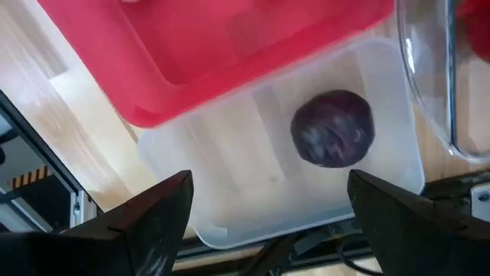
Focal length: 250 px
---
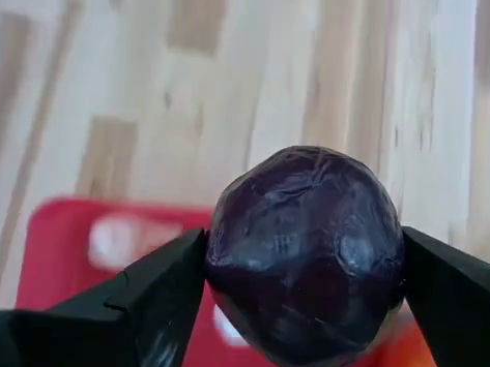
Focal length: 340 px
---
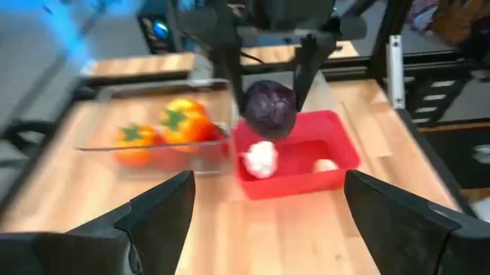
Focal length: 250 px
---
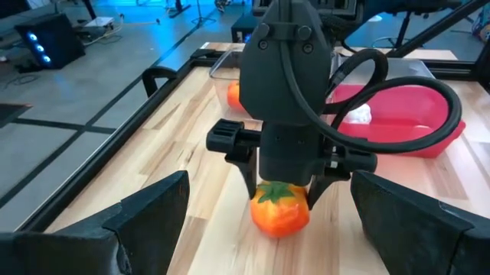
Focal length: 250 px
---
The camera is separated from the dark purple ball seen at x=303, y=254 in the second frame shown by 3.3 inches.
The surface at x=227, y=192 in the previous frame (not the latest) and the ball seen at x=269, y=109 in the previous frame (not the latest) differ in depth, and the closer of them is the ball seen at x=269, y=109 in the previous frame (not the latest).
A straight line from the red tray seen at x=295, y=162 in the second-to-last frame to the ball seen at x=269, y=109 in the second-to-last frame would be 8.7 inches long.
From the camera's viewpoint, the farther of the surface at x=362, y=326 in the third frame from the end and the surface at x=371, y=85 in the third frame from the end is the surface at x=371, y=85 in the third frame from the end.
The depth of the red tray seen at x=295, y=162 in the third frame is 17.5 inches.
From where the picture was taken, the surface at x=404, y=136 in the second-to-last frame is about 18.5 inches away.
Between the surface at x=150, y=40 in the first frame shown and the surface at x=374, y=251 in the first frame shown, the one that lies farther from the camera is the surface at x=150, y=40 in the first frame shown.
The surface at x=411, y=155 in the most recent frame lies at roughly 16.2 inches from the camera.
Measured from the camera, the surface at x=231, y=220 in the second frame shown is 3.6 inches away.
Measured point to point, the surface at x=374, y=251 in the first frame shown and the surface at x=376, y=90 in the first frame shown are 6.4 inches apart.
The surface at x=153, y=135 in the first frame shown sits 10.0 inches from the camera.
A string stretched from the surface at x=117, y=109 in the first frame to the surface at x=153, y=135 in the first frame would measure 3.4 inches.
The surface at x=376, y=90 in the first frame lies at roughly 8.4 inches from the camera.
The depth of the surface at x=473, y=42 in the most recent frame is 102.8 inches.
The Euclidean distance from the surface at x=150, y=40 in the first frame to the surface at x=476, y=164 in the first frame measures 12.7 inches.
